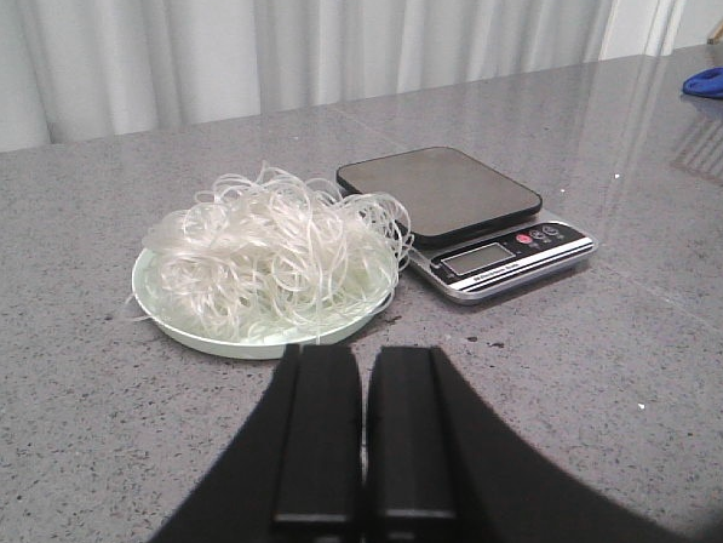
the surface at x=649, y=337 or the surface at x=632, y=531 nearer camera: the surface at x=632, y=531
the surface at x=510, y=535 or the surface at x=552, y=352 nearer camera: the surface at x=510, y=535
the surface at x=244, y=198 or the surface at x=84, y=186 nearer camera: the surface at x=244, y=198
